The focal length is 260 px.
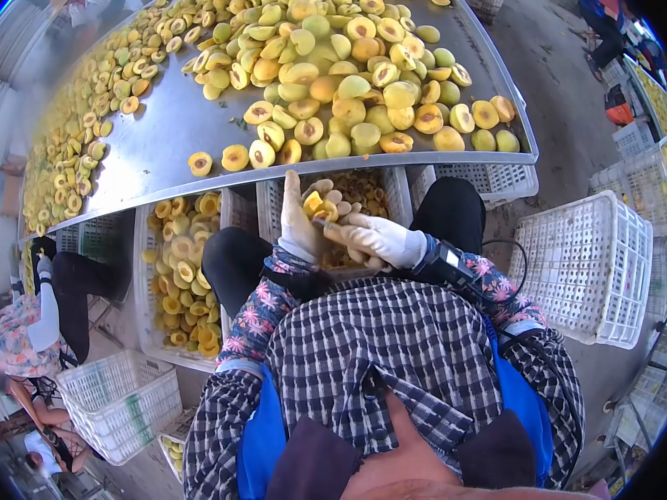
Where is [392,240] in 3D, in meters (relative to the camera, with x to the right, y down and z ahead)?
(0.081, -0.012, 0.344)

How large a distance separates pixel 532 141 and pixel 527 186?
22.8 centimetres

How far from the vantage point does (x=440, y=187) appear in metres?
0.479

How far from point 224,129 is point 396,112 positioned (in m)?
0.364

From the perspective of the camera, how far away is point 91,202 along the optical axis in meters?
0.547

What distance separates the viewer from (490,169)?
2.544 ft

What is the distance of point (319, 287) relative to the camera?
1.347ft

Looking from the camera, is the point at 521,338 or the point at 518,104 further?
the point at 518,104

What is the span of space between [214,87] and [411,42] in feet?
1.479

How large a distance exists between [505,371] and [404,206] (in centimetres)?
44.9

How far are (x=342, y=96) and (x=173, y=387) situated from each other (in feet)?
3.993

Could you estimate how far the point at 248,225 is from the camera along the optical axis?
74.7cm

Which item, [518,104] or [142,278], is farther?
[142,278]

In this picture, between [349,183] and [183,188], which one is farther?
[349,183]

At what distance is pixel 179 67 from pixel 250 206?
508mm

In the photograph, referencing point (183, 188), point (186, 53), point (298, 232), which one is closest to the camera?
point (298, 232)

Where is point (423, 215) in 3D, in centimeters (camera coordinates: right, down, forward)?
(18.0, -6.8, 48.6)

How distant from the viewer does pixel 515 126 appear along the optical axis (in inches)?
16.42

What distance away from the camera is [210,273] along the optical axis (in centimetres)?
44.0

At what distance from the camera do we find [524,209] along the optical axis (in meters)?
0.774

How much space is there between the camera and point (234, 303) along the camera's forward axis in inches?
18.41

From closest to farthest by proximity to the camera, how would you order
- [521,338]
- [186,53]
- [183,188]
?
1. [521,338]
2. [183,188]
3. [186,53]

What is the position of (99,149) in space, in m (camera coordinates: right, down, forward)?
(-0.757, -0.321, 0.520)
